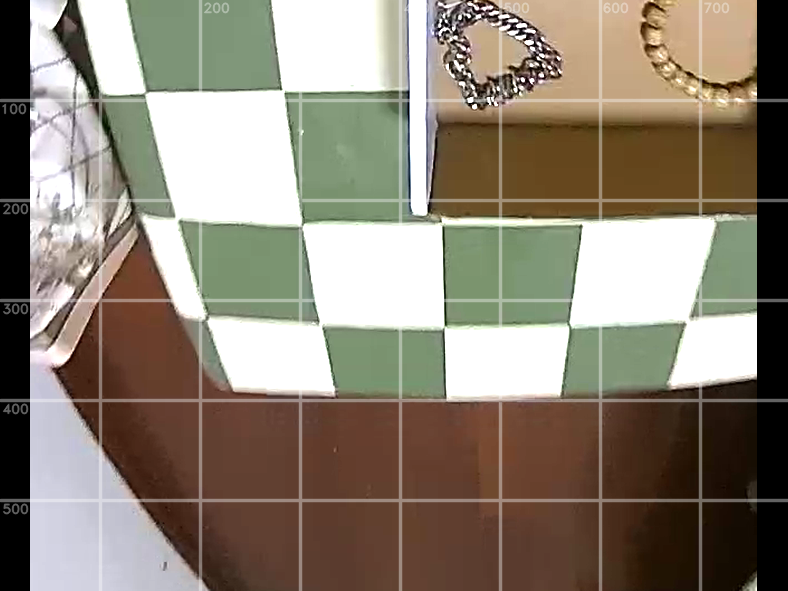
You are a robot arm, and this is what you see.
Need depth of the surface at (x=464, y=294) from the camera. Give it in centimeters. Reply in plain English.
40.0 centimeters, roughly.
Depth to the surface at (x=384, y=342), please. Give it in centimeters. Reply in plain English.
Around 43.5 centimeters.
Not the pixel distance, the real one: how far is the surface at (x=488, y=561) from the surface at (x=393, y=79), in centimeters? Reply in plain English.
roughly 157.9 centimeters
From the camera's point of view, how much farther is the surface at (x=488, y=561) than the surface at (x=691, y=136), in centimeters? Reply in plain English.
The gap is 135.7 centimeters.
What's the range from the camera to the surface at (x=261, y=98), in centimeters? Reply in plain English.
32.3 centimeters from the camera.
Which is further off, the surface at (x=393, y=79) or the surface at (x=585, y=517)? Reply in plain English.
Looks like the surface at (x=585, y=517).
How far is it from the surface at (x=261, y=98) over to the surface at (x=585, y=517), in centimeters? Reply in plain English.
Looks like 139.1 centimeters.
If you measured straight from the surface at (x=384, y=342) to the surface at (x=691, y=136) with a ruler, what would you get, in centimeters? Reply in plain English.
Around 22.3 centimeters.
